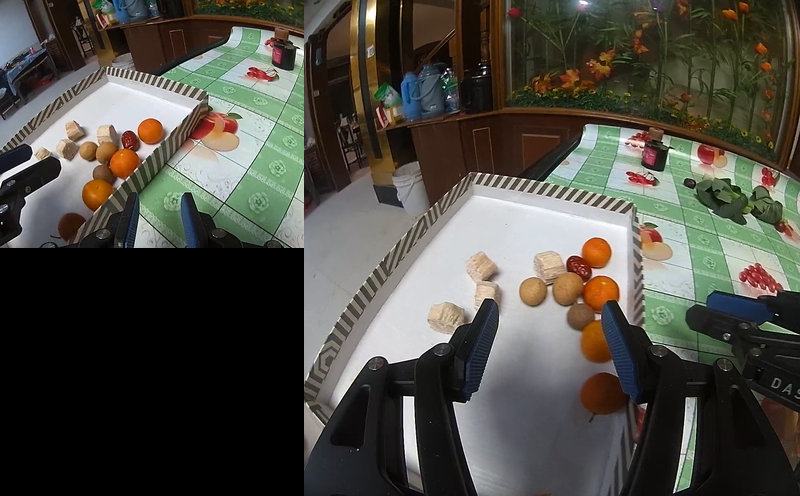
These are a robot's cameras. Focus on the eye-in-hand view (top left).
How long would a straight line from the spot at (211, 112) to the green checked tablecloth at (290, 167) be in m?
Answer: Roughly 0.132 meters
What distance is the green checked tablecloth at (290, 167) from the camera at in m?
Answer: Roughly 0.156 meters
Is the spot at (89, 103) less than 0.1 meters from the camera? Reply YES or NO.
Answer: NO
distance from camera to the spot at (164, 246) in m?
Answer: Roughly 0.130 meters
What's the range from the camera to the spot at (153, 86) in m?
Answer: Roughly 0.289 meters
